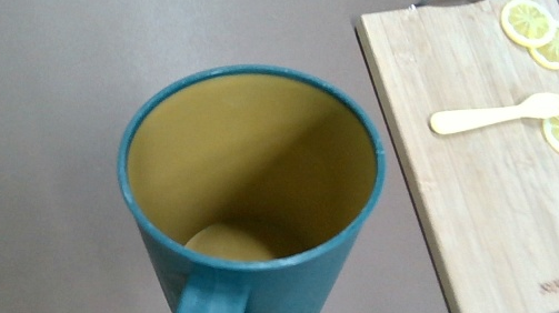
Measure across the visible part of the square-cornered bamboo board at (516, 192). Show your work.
Real size ≈ 32.2 cm
Opposite edges: (456, 6), (556, 311)
Size in the image = sqrt((556 - 456)^2 + (311 - 6)^2) = 321 px
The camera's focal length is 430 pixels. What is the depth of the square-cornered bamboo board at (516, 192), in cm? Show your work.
Depth = focal length * real size / size in the image = 430 * 32.2 / 321 = 43.1 cm
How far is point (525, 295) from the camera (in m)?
0.395
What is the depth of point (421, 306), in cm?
39.2
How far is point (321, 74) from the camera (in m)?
0.428
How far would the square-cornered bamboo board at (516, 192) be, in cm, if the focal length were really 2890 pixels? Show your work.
Depth = focal length * real size / size in the image = 2890 * 32.2 / 321 = 289.9 cm
